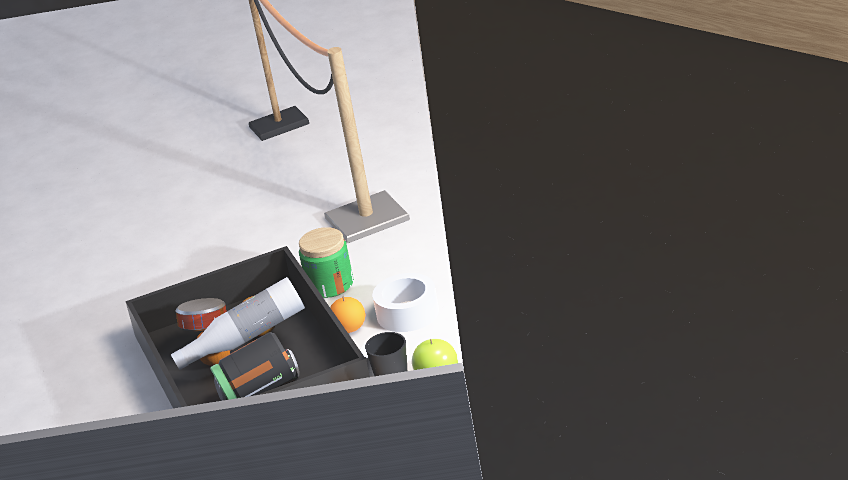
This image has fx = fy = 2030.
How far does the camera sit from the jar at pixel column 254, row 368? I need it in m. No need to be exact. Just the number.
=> 3.2
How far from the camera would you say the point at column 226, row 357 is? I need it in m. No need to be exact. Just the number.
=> 3.3
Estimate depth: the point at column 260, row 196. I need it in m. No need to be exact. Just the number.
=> 3.9
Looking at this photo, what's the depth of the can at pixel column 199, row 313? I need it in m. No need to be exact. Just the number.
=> 3.4
